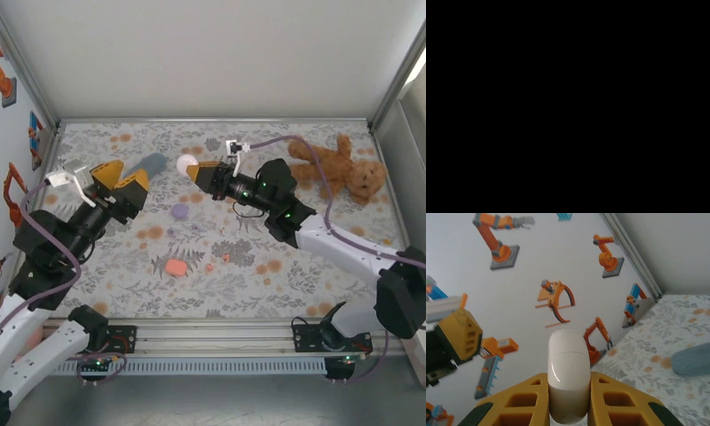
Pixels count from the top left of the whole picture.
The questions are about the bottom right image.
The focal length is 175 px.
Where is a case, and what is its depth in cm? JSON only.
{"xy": [568, 368], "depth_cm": 7.6}
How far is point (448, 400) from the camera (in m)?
0.599
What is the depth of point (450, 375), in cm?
59.3
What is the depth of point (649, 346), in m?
0.554
